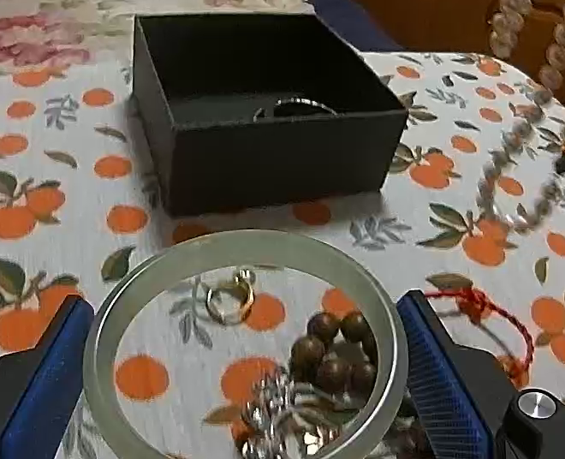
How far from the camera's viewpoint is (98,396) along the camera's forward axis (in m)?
0.102

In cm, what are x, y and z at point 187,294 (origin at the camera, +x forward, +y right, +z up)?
(23.3, -4.2, -2.9)

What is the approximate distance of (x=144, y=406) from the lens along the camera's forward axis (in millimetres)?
191

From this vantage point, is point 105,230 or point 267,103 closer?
point 105,230

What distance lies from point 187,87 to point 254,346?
19.6 centimetres

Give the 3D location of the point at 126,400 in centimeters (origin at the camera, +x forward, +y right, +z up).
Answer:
(19.1, -5.9, -6.7)

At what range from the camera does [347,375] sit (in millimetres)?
207

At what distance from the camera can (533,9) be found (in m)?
1.303

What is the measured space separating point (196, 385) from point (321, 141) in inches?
5.22

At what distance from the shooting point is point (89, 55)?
938mm

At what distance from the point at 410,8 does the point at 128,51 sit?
3.902 ft

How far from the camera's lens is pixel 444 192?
0.321 m

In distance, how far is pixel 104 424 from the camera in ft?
0.322

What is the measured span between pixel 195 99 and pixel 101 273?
0.519 ft

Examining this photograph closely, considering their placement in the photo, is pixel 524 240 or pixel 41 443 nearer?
pixel 41 443

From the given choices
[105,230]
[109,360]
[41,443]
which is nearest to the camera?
[41,443]

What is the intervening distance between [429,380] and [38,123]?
0.940 ft

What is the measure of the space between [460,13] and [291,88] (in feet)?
4.740

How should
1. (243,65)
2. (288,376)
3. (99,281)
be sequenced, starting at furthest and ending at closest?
(243,65) → (99,281) → (288,376)

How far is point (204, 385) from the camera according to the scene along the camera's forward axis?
0.203 metres

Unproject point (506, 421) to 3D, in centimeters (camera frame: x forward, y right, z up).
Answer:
(7.8, 3.7, -3.3)

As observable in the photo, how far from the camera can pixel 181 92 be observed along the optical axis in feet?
1.122

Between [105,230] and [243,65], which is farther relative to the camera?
[243,65]
